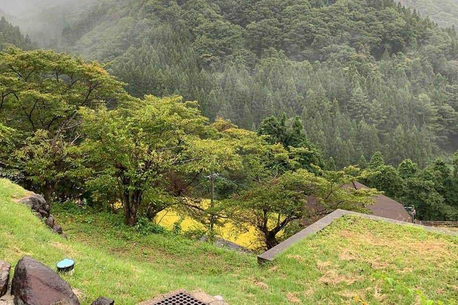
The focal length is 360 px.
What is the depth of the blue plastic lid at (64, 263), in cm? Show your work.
Opposite edges: (56, 264), (74, 262)
Physical size ≈ 25.6 cm
Size in pixels = √((74 − 56)² + (264 − 262)²) = 18 px
Depth = focal length × physical size ÷ size in pixels = 360 × 25.6 ÷ 18 = 512.0 cm
